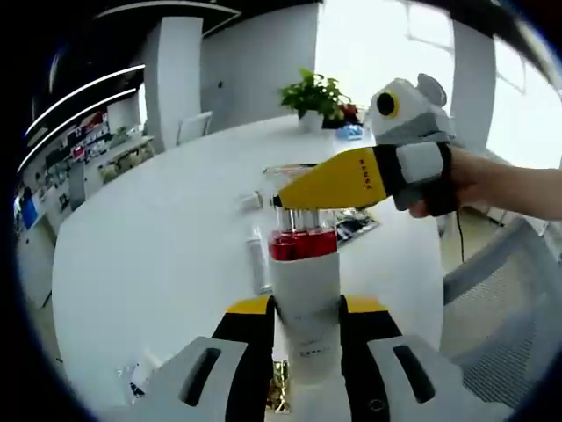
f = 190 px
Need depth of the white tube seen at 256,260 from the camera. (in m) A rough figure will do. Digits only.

0.22

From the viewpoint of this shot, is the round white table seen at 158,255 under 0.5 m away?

Yes

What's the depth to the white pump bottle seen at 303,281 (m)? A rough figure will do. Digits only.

0.09

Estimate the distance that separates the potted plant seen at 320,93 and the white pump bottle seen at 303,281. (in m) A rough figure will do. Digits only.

1.00

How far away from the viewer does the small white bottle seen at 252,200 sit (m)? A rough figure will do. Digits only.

0.34

